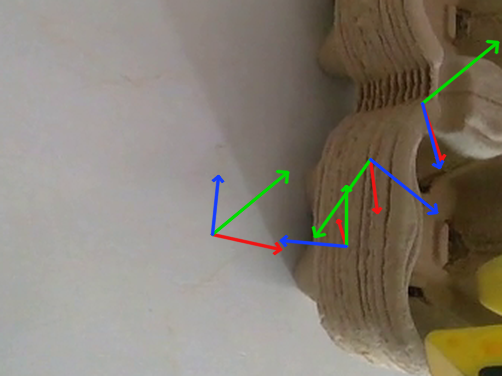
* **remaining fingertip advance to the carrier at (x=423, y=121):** 12.0 centimeters
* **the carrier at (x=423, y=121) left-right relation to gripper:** right
